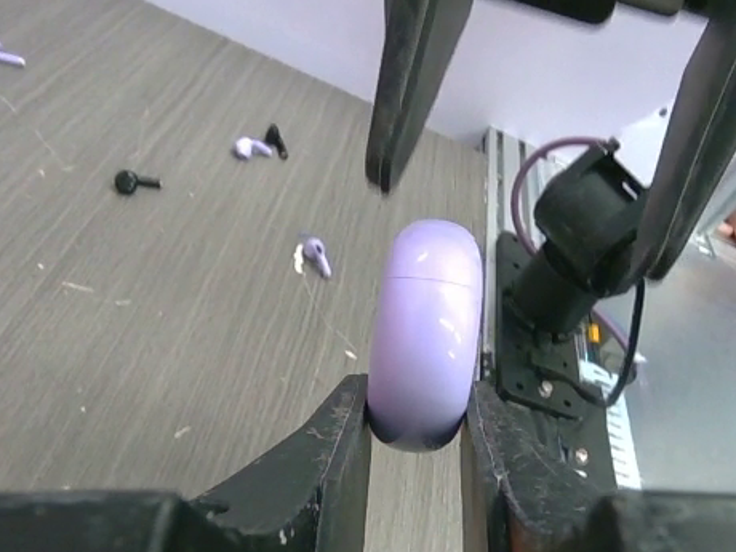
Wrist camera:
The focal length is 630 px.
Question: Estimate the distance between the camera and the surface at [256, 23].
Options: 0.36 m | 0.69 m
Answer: 0.69 m

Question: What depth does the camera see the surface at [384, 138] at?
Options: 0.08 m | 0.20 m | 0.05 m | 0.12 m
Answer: 0.12 m

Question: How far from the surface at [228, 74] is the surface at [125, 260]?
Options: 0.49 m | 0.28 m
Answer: 0.28 m

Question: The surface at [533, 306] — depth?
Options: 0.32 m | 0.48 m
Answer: 0.48 m

